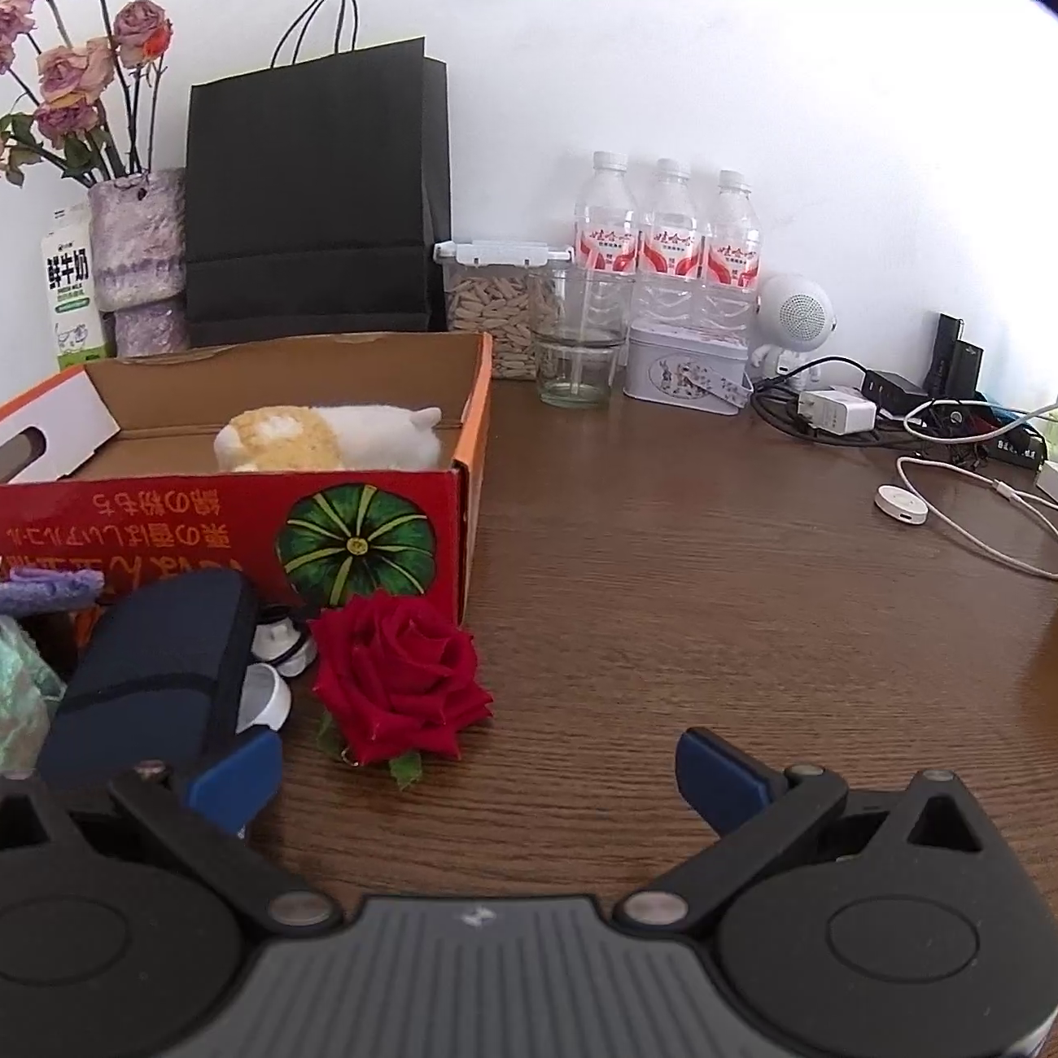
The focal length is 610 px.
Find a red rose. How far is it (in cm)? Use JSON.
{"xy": [395, 681], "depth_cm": 18.0}
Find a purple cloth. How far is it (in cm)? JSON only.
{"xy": [28, 592], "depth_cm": 16.6}
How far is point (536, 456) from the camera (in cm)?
39.0
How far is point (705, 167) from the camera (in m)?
0.474
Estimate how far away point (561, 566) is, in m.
0.282
